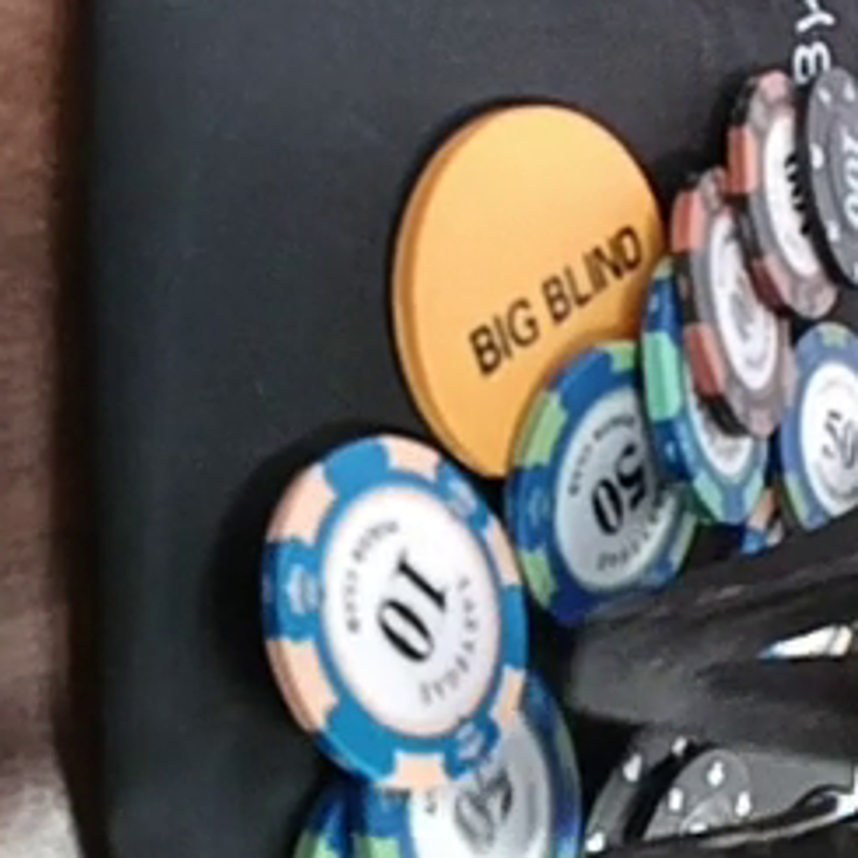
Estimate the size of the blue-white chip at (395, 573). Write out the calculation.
Real size ≈ 3.8 cm
Endpoints: (395, 439), (395, 786)
Size in the image = 786 - 439 = 347 px
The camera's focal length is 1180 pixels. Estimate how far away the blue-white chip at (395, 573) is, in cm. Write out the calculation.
Depth = focal length * real size / size in the image = 1180 * 3.8 / 347 = 12.9 cm
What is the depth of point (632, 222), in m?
0.15
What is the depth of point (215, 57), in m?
0.12
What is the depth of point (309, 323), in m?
0.13
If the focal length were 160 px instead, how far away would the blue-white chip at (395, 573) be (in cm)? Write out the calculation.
Depth = focal length * real size / size in the image = 160 * 3.8 / 347 = 1.8 cm
